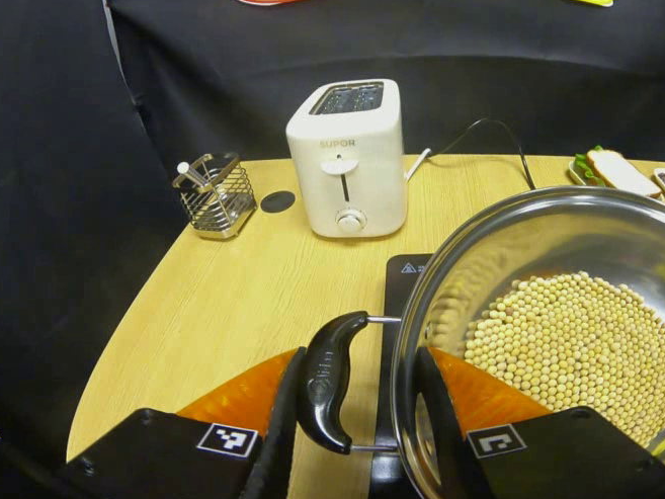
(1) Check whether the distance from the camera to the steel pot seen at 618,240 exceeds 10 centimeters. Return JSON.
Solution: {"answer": true}
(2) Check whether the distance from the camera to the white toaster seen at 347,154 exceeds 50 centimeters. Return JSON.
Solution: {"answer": false}
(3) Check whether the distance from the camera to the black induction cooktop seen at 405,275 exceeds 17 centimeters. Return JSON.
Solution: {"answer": true}
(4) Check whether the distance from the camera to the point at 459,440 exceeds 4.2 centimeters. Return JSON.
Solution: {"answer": true}
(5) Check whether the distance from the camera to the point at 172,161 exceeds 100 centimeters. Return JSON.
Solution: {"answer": false}
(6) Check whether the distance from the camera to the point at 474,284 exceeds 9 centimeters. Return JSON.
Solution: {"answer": true}
